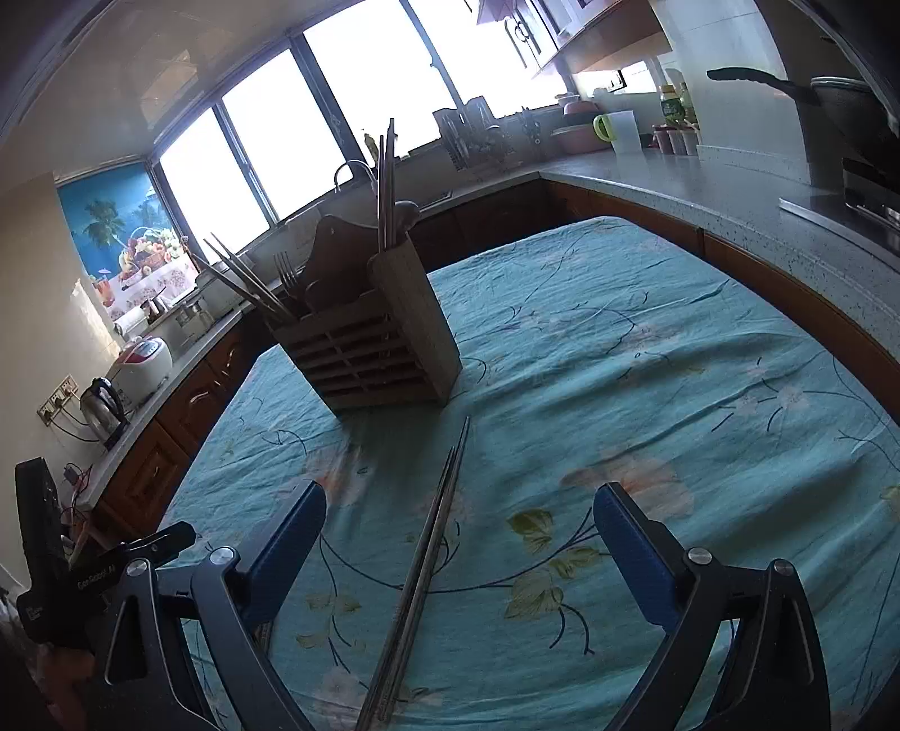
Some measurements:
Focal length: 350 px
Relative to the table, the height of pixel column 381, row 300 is 10.5 cm.
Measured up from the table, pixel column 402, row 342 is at 6.7 cm.
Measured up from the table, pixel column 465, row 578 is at 0.0 cm.
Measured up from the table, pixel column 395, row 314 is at 9.1 cm.
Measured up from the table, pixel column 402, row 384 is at 2.6 cm.
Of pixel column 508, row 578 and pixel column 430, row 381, pixel column 508, row 578 is lower.
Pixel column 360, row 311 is 10.2 cm above the table.
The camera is 17.5 cm above the table.
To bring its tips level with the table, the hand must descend 7.5 cm.
